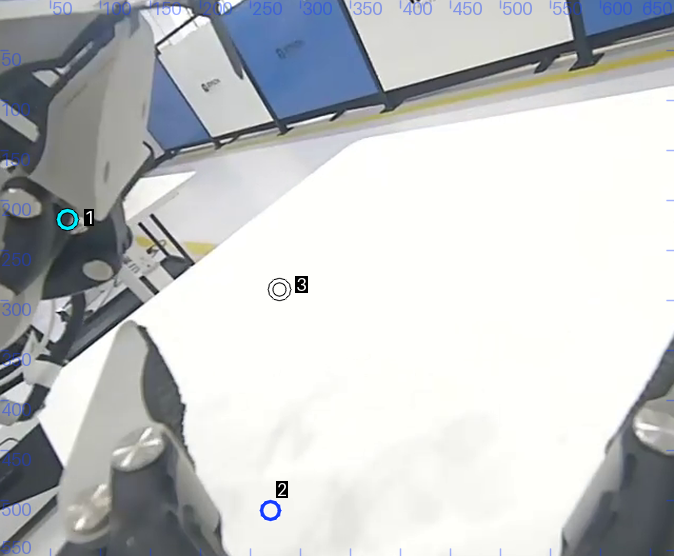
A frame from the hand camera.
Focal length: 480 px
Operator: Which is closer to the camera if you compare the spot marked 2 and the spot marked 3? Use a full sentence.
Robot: Weighing the spot marked 2 against the spot marked 3 for camera distance, the nearer is the spot marked 2.
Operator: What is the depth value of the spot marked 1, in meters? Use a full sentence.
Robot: The spot marked 1 lies at roughly 0.15 metres from the camera.
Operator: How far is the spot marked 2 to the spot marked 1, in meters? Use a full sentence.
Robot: The segment joining the spot marked 2 and the spot marked 1 has a length of 0.21 metres.
